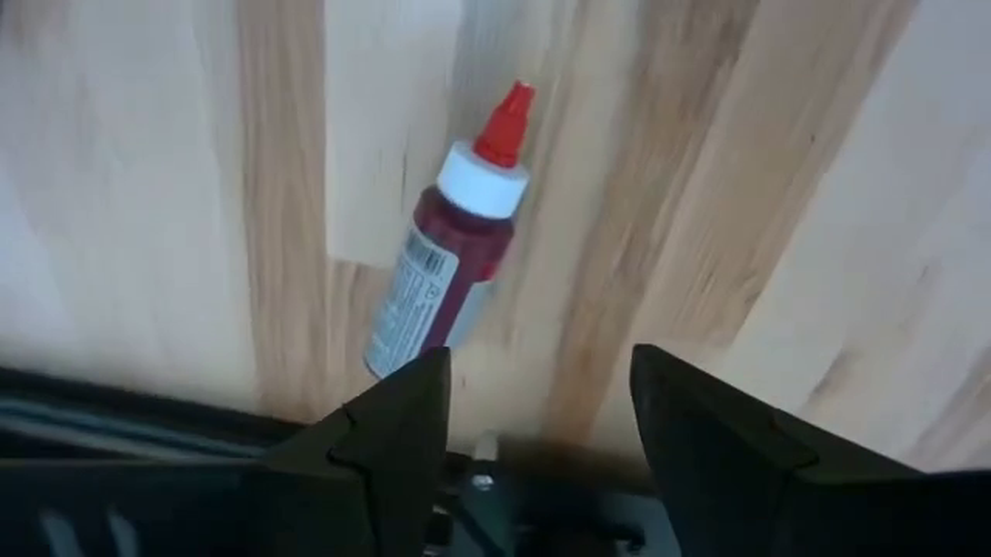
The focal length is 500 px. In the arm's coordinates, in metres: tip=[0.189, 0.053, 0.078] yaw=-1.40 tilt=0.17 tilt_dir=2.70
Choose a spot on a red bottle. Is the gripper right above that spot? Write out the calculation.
Red bottle: at (442, 265)
Where the gripper would land: (550, 216)
Offset right in the picture ≈ -0.035 m
Offset up in the picture ≈ -0.004 m
Picture right, in the arm's axes = (cos(yaw), sin(yaw)) = (cos(-1.40), sin(-1.40)) = (0.170, -0.985)
Picture up, in the arm's axes = (-sin(yaw), cos(yaw)) = (0.985, 0.170)
Move = offset right × picture right + offset up × picture up = -0.035 × (0.170, -0.985) + (-0.004) × (0.985, 0.170) = (-0.010, 0.034) m
Goal = tip + move = (0.189, 0.053) + (-0.010, 0.034) = (0.179, 0.087) m
Distance to move = √((-0.010)² + 0.034²) = 0.035 m
Lined up (within 0.02 m)? 0.035 ≥ 0.02, so no
